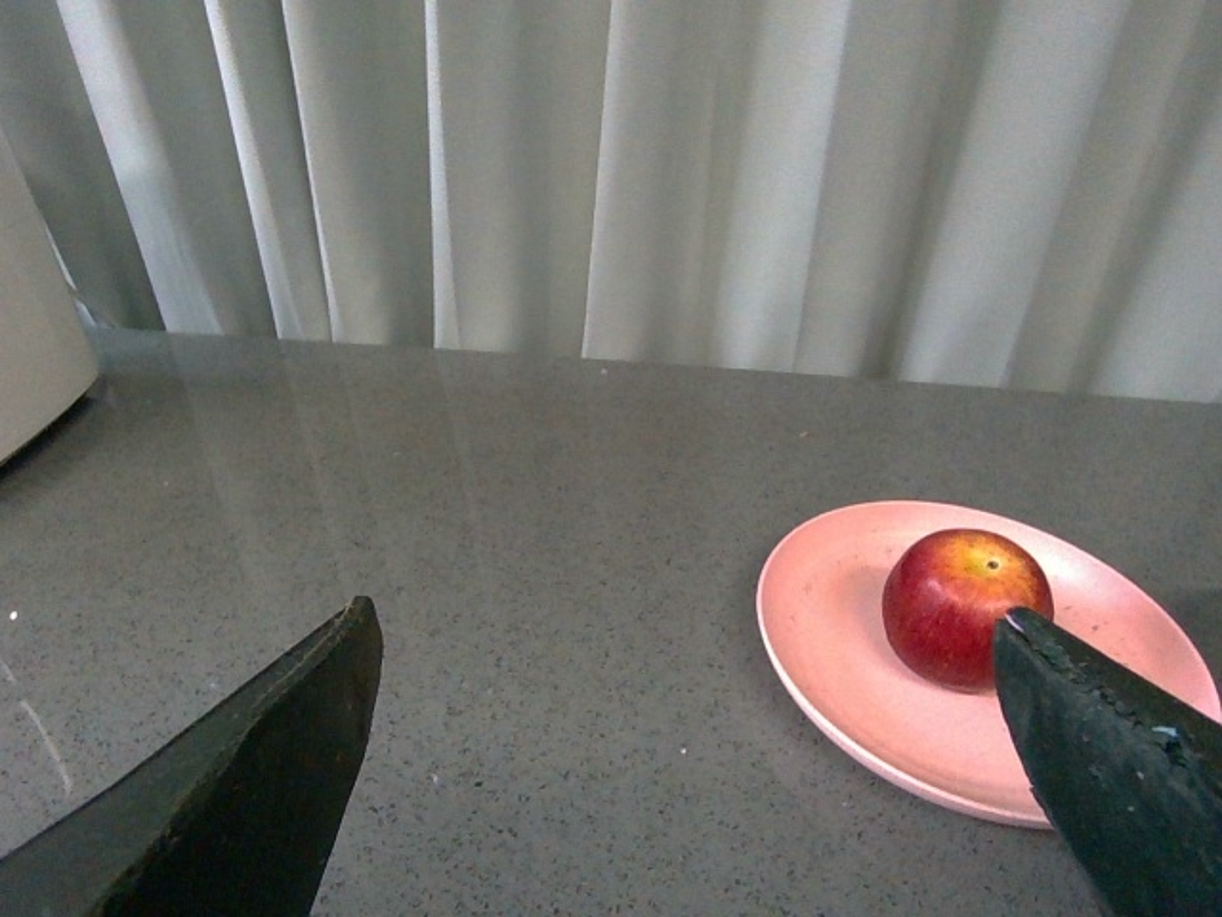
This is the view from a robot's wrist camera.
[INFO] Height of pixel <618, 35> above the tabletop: 28.7 centimetres
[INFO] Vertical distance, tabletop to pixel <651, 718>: 0.0 centimetres
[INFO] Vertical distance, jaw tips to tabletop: 23.7 centimetres
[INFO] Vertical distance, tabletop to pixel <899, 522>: 1.9 centimetres
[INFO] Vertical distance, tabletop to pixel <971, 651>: 4.5 centimetres
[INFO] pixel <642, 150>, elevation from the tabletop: 20.1 centimetres
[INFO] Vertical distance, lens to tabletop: 30.8 centimetres
